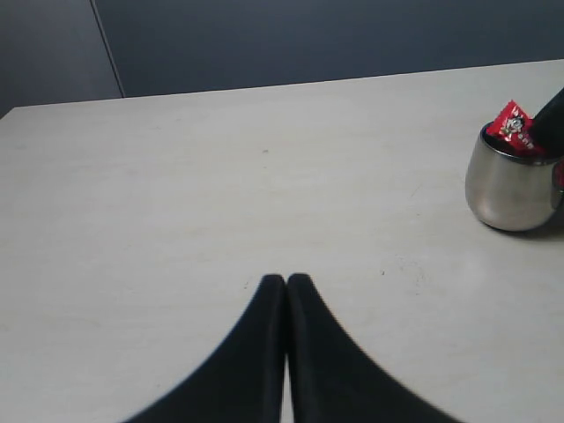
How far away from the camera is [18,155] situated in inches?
22.82

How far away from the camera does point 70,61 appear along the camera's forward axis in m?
0.884

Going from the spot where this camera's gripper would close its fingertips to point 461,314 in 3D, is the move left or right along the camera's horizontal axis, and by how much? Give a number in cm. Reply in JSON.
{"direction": "right", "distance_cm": 13.1}

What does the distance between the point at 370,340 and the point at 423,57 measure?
784mm

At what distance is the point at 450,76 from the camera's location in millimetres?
689

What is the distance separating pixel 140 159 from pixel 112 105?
0.662ft

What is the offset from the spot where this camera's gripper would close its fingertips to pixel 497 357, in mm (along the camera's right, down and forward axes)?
(142, 78, 171)

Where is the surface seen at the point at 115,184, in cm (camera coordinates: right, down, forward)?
(-19.2, -0.9, 50.7)

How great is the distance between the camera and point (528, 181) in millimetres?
350

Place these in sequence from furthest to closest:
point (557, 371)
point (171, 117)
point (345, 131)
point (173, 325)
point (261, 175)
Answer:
1. point (171, 117)
2. point (345, 131)
3. point (261, 175)
4. point (173, 325)
5. point (557, 371)

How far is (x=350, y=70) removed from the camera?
0.953 m

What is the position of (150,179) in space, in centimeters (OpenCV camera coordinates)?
(-15.3, -1.5, 51.0)

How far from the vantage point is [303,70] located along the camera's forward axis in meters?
0.951

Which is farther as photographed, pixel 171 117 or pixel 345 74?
pixel 345 74

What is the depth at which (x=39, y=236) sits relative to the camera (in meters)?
0.438

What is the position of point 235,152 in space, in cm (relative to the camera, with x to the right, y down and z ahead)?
(-5.6, -4.9, 54.6)

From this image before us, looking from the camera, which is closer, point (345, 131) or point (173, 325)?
point (173, 325)

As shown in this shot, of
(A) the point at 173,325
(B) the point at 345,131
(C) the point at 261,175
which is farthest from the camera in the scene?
(B) the point at 345,131

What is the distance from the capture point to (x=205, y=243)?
410 mm

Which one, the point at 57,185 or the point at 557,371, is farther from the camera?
the point at 57,185

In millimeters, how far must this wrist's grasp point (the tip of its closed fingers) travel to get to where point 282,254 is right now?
270

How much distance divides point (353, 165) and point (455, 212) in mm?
128

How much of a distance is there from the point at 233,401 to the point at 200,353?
26.9 cm

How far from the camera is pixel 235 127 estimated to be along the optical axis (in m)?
0.601

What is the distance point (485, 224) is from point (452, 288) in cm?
9.1

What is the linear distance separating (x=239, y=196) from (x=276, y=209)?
48 mm

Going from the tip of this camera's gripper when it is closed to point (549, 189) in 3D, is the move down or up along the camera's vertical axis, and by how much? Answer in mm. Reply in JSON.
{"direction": "up", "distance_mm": 34}
